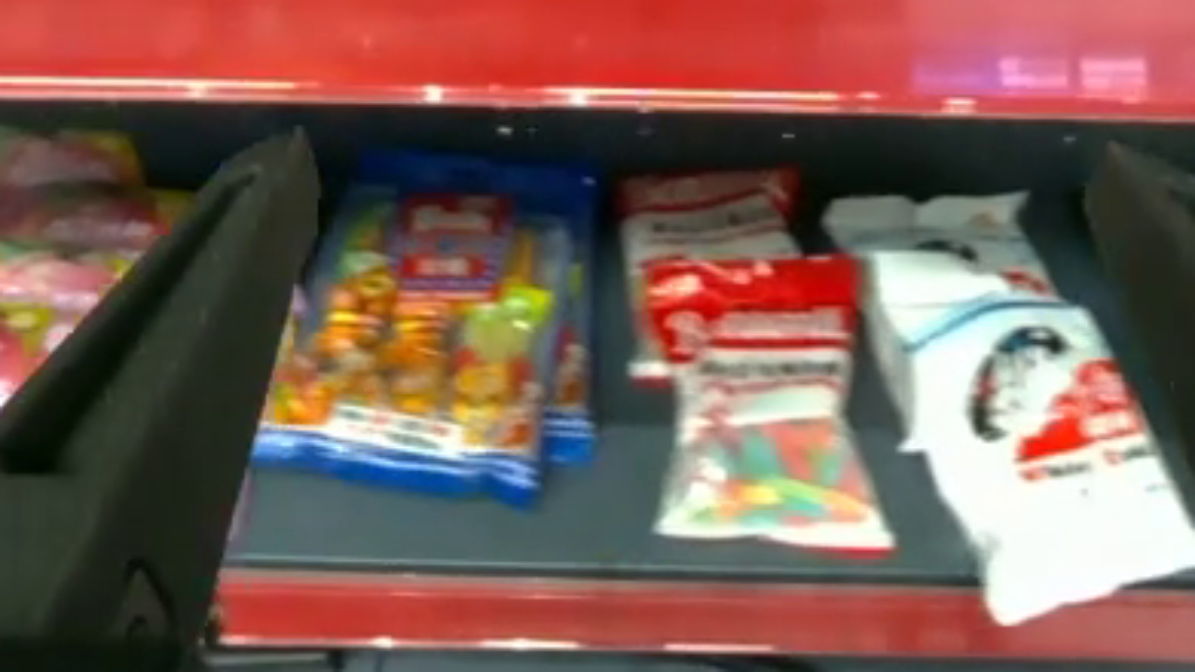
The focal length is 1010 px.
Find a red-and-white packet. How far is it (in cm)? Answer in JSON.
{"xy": [768, 478], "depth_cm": 47.1}
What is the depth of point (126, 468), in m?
0.079
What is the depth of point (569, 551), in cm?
45.9
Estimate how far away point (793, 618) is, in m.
0.456
